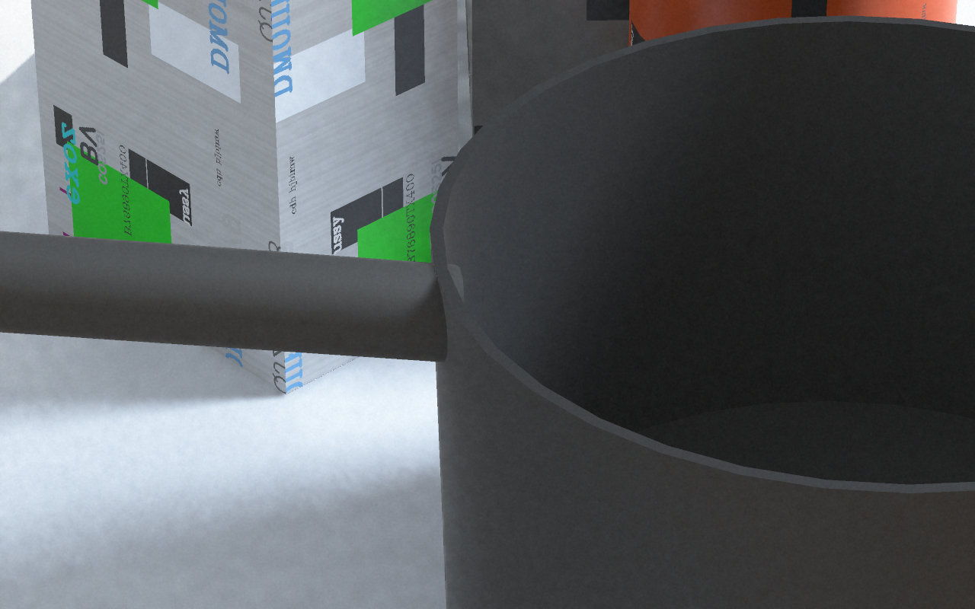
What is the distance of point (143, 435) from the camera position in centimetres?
98.5

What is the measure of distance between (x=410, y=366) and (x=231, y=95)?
9.5 centimetres

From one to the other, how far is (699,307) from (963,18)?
24.0 centimetres

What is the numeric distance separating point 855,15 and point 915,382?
9.6cm

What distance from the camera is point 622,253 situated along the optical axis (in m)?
0.947

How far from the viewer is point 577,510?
804 mm

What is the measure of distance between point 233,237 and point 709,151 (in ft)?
0.428

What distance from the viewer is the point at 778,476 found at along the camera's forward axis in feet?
2.533

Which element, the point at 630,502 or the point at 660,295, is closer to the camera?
the point at 630,502

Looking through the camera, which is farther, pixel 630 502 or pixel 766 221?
pixel 766 221

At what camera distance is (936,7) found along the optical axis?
99.9 centimetres

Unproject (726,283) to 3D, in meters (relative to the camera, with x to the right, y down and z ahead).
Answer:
(0.061, -0.005, 0.967)

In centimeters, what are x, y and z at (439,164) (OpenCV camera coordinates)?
(-1.3, -3.7, 100.5)

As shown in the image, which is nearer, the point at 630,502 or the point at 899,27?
the point at 630,502

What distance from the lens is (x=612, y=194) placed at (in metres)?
0.936

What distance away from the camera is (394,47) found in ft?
3.196

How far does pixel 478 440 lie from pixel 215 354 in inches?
7.91

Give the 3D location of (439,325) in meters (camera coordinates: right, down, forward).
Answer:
(-0.010, 0.005, 0.834)

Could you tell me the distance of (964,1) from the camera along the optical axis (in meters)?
1.180

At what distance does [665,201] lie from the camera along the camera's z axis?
947 millimetres

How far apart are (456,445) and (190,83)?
17.2cm
